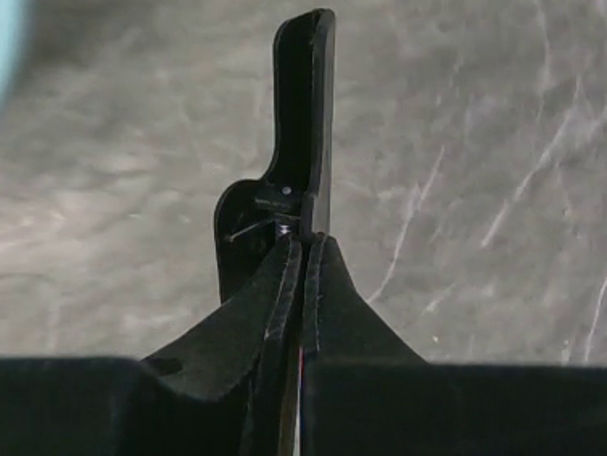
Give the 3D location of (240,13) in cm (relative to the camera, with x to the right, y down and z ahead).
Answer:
(-2.7, -9.3, 27.0)

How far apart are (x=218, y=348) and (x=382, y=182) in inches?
9.05

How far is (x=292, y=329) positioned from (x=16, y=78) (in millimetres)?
221

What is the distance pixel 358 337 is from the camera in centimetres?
8.7

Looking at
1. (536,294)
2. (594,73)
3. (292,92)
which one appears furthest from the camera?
(536,294)

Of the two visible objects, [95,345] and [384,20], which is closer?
[384,20]

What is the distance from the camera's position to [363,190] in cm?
30.5

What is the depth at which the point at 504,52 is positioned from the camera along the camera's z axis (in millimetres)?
293

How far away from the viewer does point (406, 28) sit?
0.927 ft

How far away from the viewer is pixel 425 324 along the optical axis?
334 millimetres

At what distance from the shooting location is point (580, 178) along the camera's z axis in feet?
1.05

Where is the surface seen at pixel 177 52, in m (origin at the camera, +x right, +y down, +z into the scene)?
(-0.054, -0.076, 0.271)

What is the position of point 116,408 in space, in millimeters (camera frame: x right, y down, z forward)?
(-10, 9, 34)

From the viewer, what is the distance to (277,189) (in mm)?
147

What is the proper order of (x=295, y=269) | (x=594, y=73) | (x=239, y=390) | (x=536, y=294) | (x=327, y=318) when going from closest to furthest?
(x=239, y=390) → (x=327, y=318) → (x=295, y=269) → (x=594, y=73) → (x=536, y=294)

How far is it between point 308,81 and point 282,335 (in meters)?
0.07

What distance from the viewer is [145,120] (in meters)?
0.28

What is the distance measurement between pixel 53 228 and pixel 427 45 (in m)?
0.19

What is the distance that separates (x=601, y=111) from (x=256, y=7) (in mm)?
181

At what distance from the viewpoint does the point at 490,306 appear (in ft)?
1.11

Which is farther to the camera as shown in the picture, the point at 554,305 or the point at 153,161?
the point at 554,305

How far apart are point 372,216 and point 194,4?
12.9 cm

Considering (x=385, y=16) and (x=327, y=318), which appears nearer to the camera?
(x=327, y=318)
